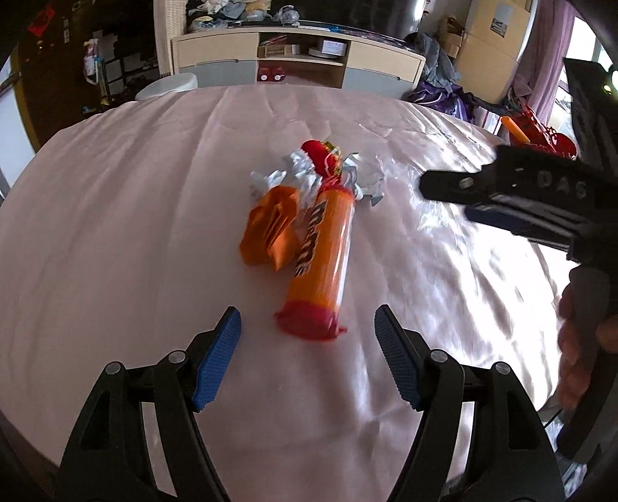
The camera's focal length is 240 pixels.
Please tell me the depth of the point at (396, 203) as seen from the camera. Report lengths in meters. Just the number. 0.193
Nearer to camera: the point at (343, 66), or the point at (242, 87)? point at (242, 87)
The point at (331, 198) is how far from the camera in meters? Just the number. 0.148
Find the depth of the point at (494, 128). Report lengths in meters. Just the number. 1.164
